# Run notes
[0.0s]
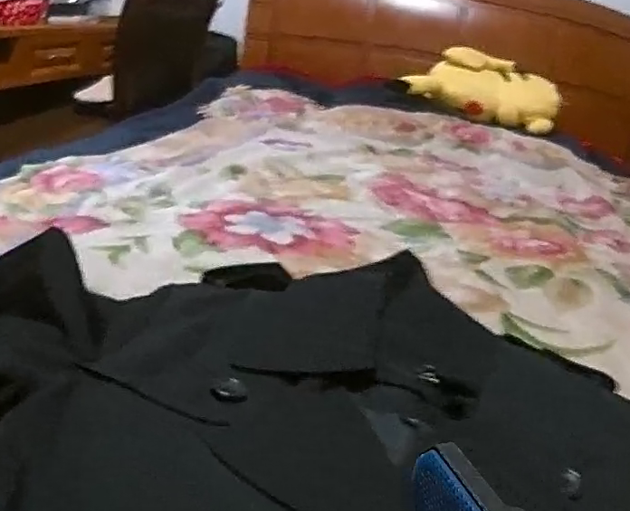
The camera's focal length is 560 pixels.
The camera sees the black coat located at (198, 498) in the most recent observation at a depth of 260 millimetres.
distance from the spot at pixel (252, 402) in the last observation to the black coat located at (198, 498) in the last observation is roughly 91 millimetres
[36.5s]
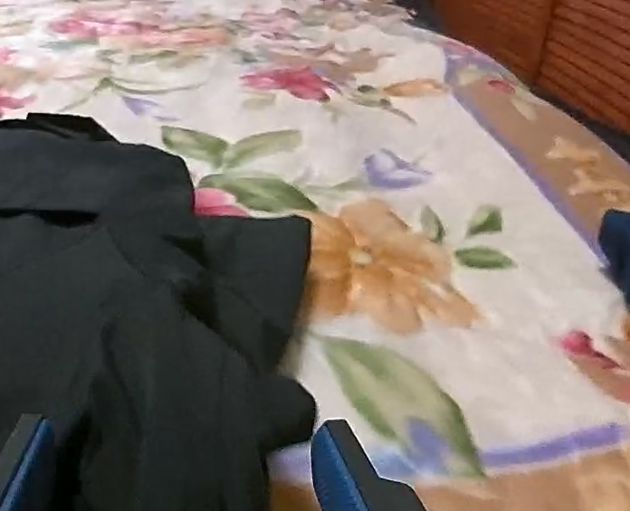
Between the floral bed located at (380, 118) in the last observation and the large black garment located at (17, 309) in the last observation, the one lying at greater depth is the floral bed.
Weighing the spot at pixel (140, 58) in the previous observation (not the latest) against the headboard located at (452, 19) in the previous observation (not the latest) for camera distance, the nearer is the spot at pixel (140, 58) in the previous observation (not the latest).
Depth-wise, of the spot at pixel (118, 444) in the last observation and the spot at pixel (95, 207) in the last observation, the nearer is the spot at pixel (118, 444) in the last observation.
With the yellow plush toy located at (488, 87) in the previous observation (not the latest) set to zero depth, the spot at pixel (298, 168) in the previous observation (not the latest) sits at -524 millimetres.
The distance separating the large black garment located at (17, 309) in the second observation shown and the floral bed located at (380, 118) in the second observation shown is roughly 566 millimetres.
